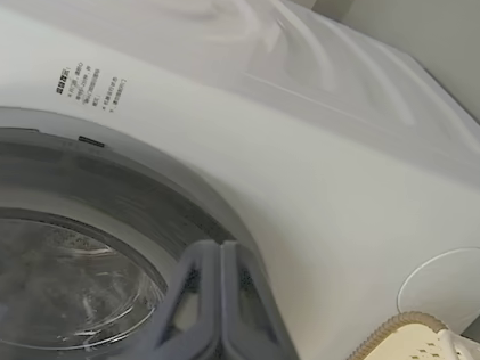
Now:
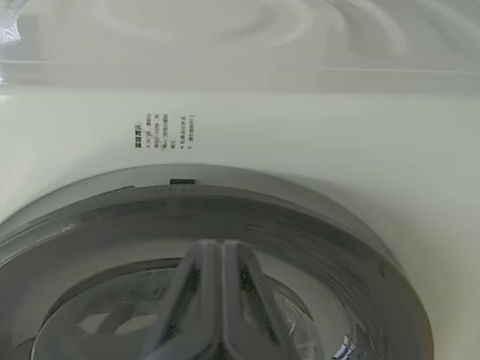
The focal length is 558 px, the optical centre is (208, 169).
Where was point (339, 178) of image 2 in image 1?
[239, 185]
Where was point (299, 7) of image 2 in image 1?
[247, 12]
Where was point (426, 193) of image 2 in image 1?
[311, 223]
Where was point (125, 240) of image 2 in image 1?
[14, 183]
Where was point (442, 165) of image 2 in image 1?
[334, 202]
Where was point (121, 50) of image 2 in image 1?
out of view
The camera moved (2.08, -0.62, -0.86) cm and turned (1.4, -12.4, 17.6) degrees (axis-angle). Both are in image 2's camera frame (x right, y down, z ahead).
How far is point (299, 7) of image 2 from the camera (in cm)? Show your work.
In image 1: (247, 12)
Lens distortion: small
Without the rotation = (247, 12) rotated by (-1.4, 12.4, -17.6) degrees = (320, -1)
Shift in x = 320 - 299 = 21 px
Pixels from centre = 320 - 208 = 112 px
Depth = (focal length · move right - pixels from centre · move ahead) / shift = (558 · 2.08 - 112 · (-0.86)) / 21 = (1160.64 - (-96.32)) / 21 = 1256.96 / 21 = 59.9 cm
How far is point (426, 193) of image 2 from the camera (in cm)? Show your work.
In image 1: (311, 223)
Lens distortion: small
Without the rotation = (311, 223) rotated by (-1.4, 12.4, -17.6) degrees = (457, 185)
Shift in x = 457 - 426 = 31 px
Pixels from centre = 457 - 208 = 249 px
Depth = (focal length · move right - pixels from centre · move ahead) / shift = (558 · 2.08 - 249 · (-0.86)) / 31 = (1160.64 - (-214.14)) / 31 = 1374.78 / 31 = 44.3 cm
